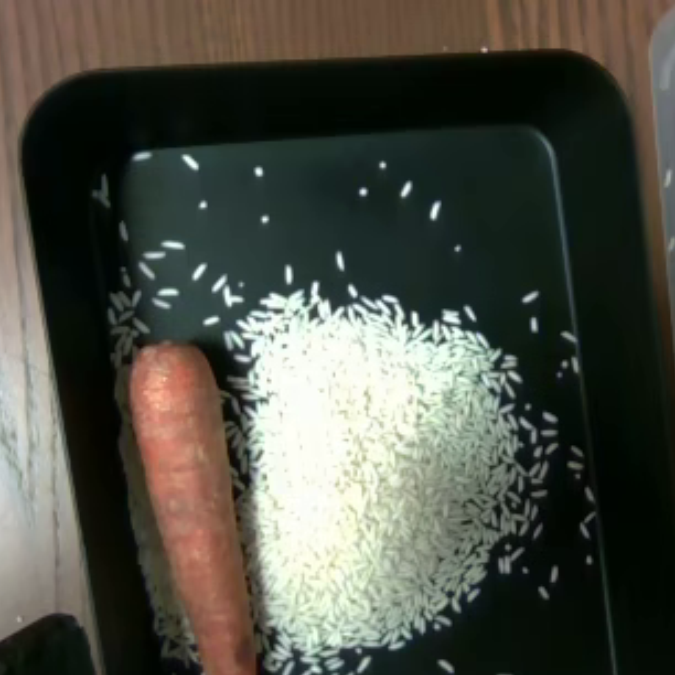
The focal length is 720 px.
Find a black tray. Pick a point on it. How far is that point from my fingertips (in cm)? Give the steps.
Where the fingertips would meet: at (404, 651), depth ~ 9.5 cm
Black tray: at (501, 129), depth ~ 26.6 cm
Forward = object depth - fingertip depth = 26.6 - 9.5 = 17.1 cm
Right of the fingertips ~ 3.4 cm
Down from the fingertips ~ -13.4 cm
Straight-line distance = sqrt(forward**2 + right**2 + down**2) = sqrt(17.1**2 + 3.4**2 + (-13.4)**2) = 22.0 cm
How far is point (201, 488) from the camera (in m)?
0.220
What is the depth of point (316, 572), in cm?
25.3
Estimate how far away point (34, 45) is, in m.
0.231
